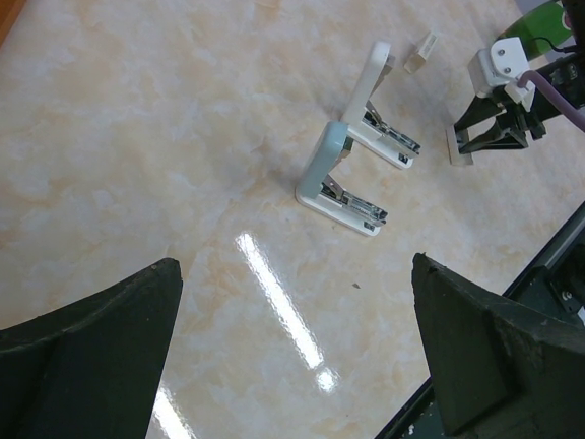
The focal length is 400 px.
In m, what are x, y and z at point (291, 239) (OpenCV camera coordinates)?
(-0.001, 0.020, 0.396)

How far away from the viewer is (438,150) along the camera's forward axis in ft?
1.734

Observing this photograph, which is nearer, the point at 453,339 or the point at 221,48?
the point at 453,339

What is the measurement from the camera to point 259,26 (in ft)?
1.438

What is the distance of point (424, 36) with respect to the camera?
1.881 ft

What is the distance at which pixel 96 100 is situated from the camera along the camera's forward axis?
33.9cm

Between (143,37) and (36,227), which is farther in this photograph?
(143,37)

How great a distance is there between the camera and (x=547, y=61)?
28.69 inches

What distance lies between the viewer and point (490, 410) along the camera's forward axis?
0.087 m

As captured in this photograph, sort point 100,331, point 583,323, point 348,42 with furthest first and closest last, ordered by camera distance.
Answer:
point 583,323
point 348,42
point 100,331

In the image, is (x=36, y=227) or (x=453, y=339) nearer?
(x=453, y=339)

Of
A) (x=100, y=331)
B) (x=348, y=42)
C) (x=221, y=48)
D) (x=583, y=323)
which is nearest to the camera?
(x=100, y=331)

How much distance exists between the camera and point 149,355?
0.119m

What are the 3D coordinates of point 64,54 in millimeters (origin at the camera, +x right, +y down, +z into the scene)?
(-196, -142, 335)

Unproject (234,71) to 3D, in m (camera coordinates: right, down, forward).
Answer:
(-0.061, -0.153, 0.410)

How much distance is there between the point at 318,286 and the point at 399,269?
0.359ft

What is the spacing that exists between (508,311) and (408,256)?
381 millimetres

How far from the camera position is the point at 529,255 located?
1.864 ft

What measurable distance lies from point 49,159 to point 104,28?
13.5 centimetres

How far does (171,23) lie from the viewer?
0.389m

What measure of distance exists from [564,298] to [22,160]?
0.673m

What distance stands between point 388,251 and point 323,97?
7.56 inches

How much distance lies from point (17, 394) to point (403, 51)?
0.581 metres
